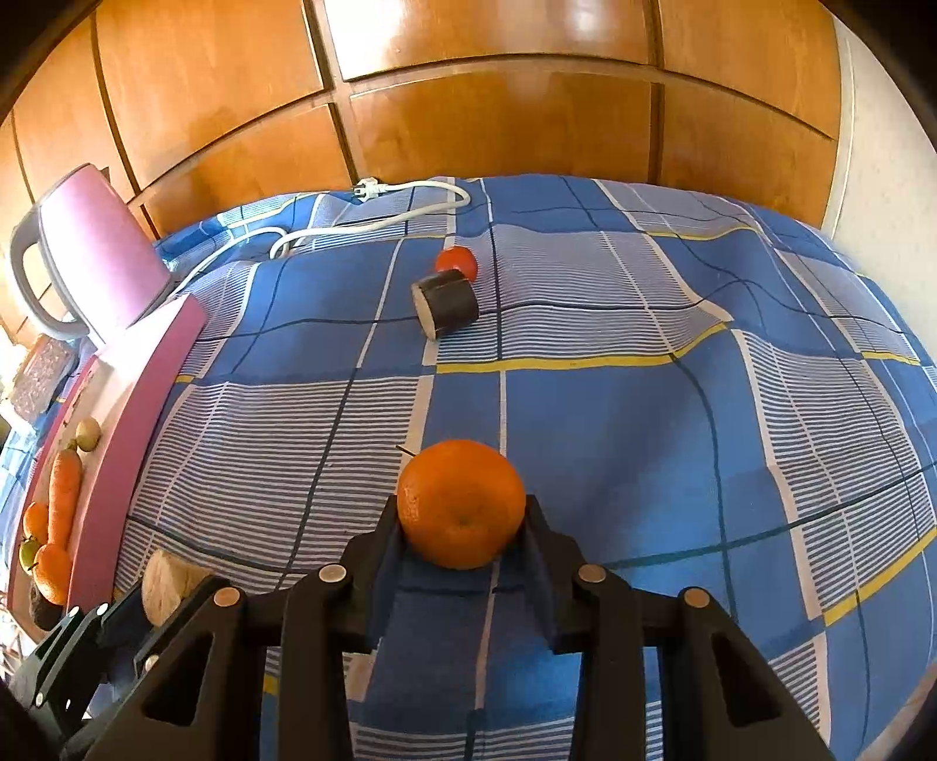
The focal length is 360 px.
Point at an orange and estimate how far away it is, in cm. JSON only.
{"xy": [461, 504], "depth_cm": 9.7}
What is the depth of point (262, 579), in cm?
11.8
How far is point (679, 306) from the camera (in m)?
0.194
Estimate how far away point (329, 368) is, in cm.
19.5
